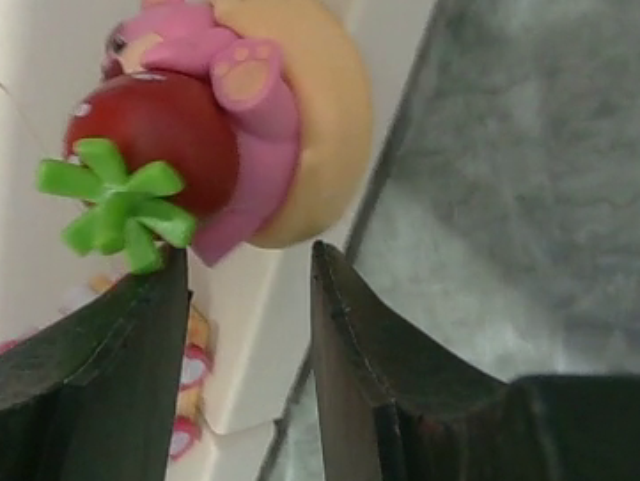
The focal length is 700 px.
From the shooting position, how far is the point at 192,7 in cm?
13.0

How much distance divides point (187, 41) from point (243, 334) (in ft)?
0.290

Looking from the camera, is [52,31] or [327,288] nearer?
[327,288]

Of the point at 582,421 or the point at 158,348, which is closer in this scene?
the point at 582,421

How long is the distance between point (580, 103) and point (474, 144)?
2.6 centimetres

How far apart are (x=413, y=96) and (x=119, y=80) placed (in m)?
0.073

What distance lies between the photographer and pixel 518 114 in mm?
145

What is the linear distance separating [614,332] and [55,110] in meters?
0.231

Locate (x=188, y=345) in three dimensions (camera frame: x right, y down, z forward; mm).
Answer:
(-37, 29, 198)

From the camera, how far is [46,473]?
0.206 ft

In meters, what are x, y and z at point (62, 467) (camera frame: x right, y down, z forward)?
(-0.025, 0.022, 0.067)

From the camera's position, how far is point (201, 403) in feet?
0.686

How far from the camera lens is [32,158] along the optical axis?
31.4 centimetres

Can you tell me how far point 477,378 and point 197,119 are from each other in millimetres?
65

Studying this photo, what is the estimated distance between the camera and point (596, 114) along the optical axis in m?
0.132

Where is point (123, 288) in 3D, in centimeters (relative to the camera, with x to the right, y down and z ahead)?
(-3.2, 0.8, 11.4)

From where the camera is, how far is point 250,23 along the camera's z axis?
0.428 feet

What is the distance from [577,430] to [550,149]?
0.379ft

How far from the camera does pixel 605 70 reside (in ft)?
0.424

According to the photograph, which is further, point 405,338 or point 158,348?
point 158,348

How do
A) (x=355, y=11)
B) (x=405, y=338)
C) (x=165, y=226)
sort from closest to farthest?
(x=405, y=338)
(x=165, y=226)
(x=355, y=11)

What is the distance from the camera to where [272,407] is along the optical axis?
21.1 centimetres

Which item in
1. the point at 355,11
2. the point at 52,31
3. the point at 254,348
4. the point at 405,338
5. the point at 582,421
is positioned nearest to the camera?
the point at 582,421
